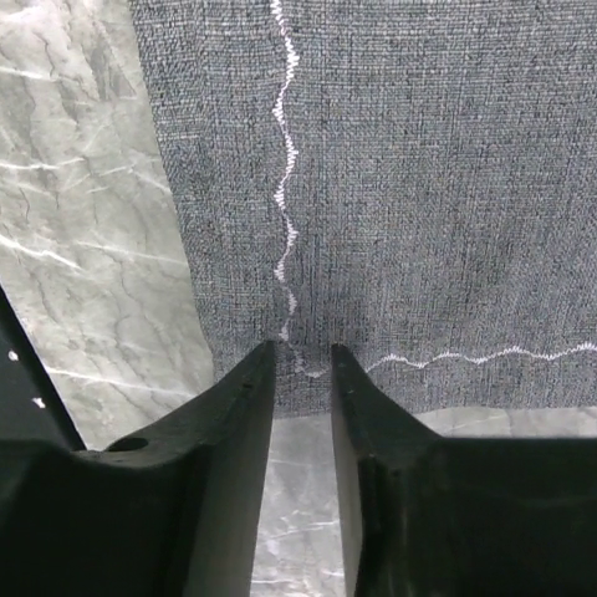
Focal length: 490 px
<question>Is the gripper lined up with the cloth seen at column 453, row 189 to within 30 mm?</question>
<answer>nope</answer>
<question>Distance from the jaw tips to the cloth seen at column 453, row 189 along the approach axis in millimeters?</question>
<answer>30 mm</answer>
